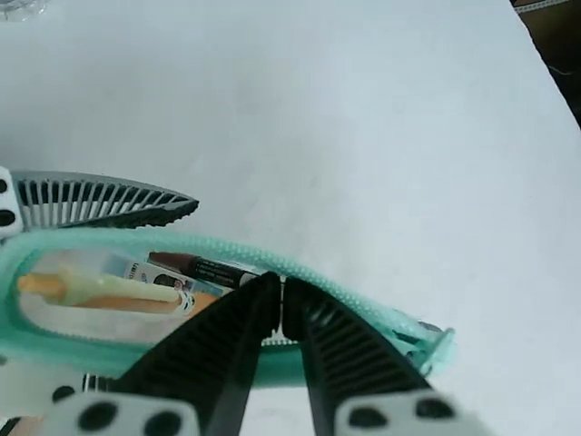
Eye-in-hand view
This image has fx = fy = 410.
Does the point at (565, 110) appear deeper in the image than the point at (116, 46)? Return a boolean.
Answer:
true
Let me know the depth of the point at (404, 152). Tell me briefly.
Answer:
Looks like 31.0 cm.
How far does the camera sit from the point at (192, 384)? Tell me briefly.
Answer:
About 8.5 cm from the camera.
